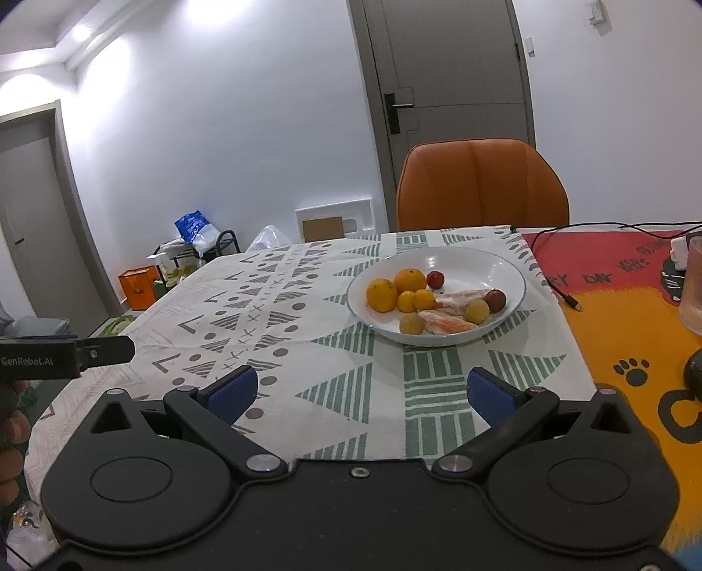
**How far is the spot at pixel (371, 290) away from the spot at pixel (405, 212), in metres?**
Approximately 0.462 m.

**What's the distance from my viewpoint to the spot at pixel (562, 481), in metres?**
Approximately 0.044 m.

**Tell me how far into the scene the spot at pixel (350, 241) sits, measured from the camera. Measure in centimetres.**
Approximately 66.0 cm.

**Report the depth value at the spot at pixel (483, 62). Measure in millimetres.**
Approximately 1356 mm.

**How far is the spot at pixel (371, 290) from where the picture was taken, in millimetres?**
Approximately 388 mm.

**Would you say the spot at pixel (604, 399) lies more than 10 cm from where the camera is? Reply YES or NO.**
NO.

